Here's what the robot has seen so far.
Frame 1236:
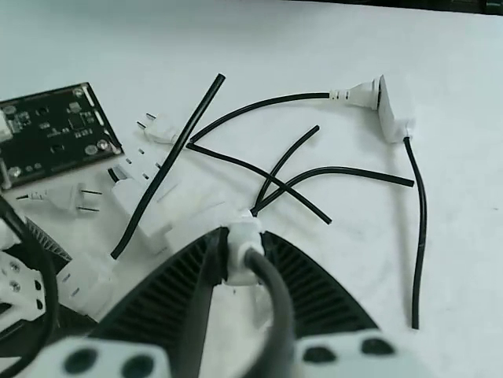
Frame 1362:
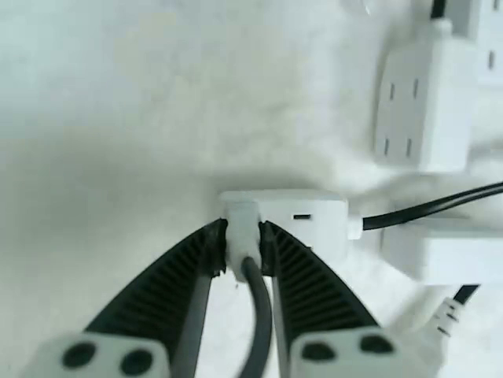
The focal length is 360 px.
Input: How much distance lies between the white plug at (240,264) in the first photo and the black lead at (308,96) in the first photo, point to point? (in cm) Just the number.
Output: 21.4
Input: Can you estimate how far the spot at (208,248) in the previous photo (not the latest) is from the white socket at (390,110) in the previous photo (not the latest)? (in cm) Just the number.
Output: 19.3
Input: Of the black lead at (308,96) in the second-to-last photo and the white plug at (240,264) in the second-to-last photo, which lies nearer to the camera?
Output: white plug
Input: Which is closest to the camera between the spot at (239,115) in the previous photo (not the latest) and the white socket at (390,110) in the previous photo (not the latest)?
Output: white socket at (390,110) in the previous photo (not the latest)
